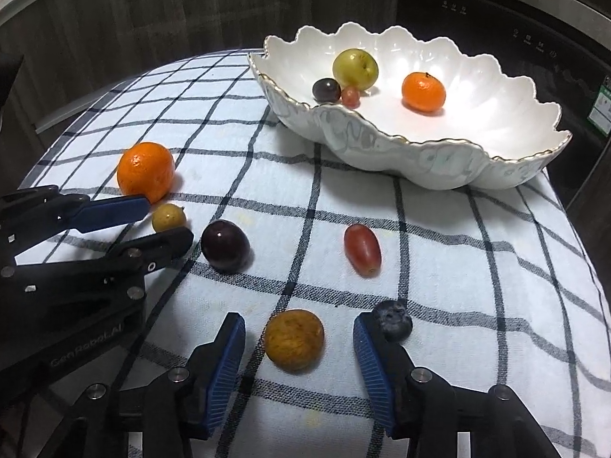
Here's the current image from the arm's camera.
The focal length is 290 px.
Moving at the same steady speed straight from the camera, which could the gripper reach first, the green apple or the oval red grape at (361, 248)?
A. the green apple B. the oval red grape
B. the oval red grape
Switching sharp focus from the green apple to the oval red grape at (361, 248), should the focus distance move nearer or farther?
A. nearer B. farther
A. nearer
